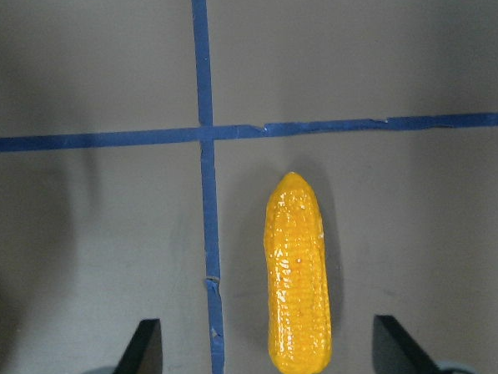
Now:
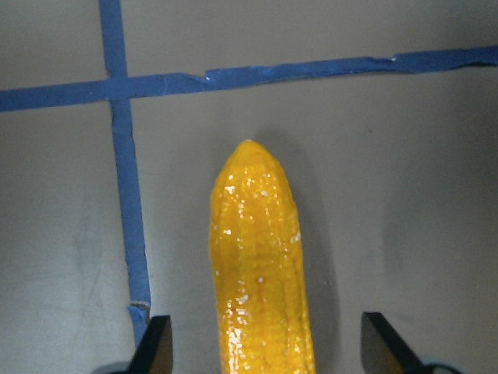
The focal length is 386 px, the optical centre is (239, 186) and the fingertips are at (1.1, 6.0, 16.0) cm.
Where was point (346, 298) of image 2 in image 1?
[351, 278]
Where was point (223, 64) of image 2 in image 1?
[276, 120]
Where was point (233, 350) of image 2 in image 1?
[280, 303]
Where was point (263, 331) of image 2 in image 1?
[299, 293]
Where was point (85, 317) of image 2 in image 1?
[175, 287]
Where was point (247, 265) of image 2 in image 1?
[290, 251]
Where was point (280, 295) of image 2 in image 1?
[310, 270]
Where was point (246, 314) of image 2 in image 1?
[289, 281]
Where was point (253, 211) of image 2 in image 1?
[295, 218]
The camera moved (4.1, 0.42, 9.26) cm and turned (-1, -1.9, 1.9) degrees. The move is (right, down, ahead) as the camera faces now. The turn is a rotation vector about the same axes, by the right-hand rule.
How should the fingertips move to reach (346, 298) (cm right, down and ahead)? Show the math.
Match in image 1: (351, 278)
Lens distortion: small
Without the rotation = (351, 278) rotated by (1, 1.9, -1.9) degrees = (367, 268)
Parallax in y = 268 - 298 = -30 px
Pixels from centre = 268 - 186 = 82 px
Depth = (focal length × move down - pixels from centre × move ahead) / parallax = (386 × 0.42 - 82 × 9.26) / (-30) = (162.12 - 759.32) / (-30) = -597.2 / (-30) = 19.9 cm
Right of the camera = (x - centre x) × depth / focal length = (346 - 239) × 19.9 / 386 = 5.5 cm
Down from the camera = (y - centre y) × depth / focal length = (298 - 186) × 19.9 / 386 = 5.8 cm
From the fingertips = (right, down, depth) - fingertips = (5.5, 5.8, 19.9) - (1.1, 6.0, 16.0) = (4.4, -0.2, 3.9) cm
Between the fingers? no
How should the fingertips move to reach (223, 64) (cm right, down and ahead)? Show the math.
Match in image 1: (276, 120)
Lens distortion: small
Without the rotation = (276, 120) rotated by (1, 1.9, -1.9) degrees = (287, 111)
Parallax in x = 287 - 223 = 64 px
Pixels from centre = 287 - 239 = 48 px
Depth = (focal length × move right - pixels from centre × move ahead) / parallax = (386 × 4.1 - 48 × 9.26) / 64 = (1582.6 - 444.48) / 64 = 1138.12 / 64 = 17.8 cm
Right of the camera = (x - centre x) × depth / focal length = (223 - 239) × 17.8 / 386 = -0.7 cm
Down from the camera = (y - centre y) × depth / focal length = (64 - 186) × 17.8 / 386 = -5.6 cm
From the fingertips = (right, down, depth) - fingertips = (-0.7, -5.6, 17.8) - (1.1, 6.0, 16.0) = (-1.8, -11.6, 1.8) cm
Between the fingers? no
